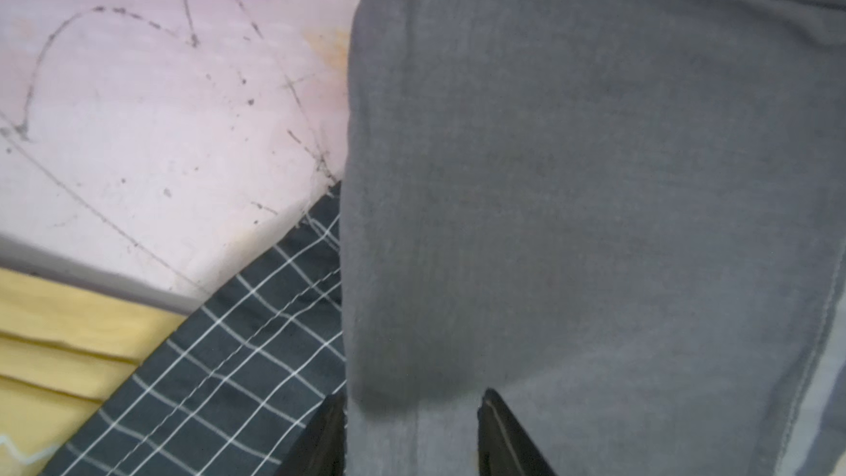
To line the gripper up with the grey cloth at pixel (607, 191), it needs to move 8 cm right.
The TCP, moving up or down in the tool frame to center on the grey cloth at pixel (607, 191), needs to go 4 cm up.
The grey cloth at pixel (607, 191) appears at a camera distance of 12 cm.
